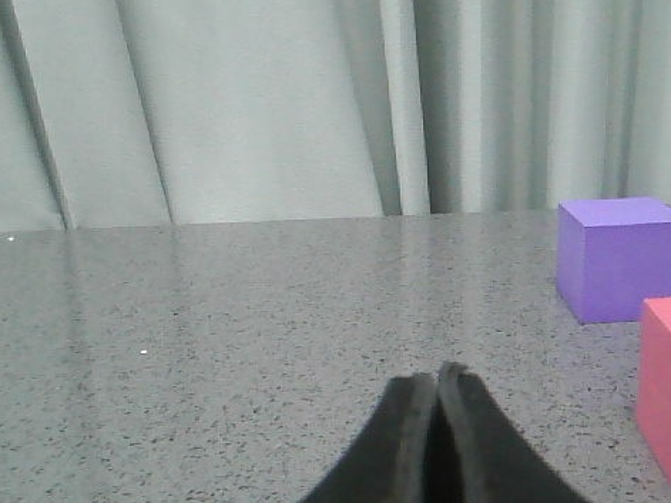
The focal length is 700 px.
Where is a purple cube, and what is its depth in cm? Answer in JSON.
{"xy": [623, 247], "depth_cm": 39.3}
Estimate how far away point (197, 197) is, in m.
0.65
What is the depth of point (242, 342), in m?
0.40
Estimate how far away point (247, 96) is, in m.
0.62
